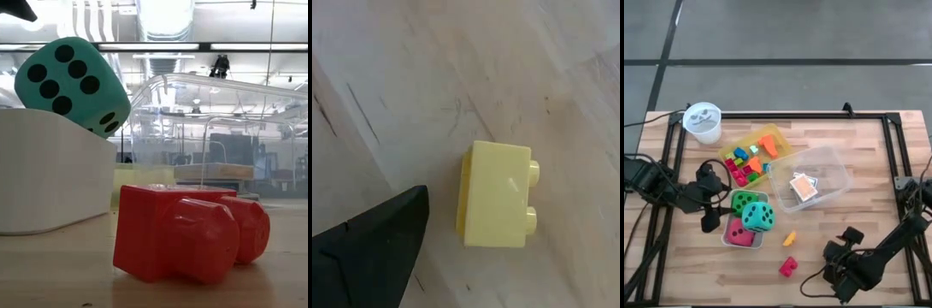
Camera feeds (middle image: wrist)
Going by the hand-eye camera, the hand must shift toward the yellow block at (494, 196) up.
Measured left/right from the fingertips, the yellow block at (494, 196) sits 15 millimeters to the left.
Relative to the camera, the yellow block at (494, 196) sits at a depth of 83 millimeters.
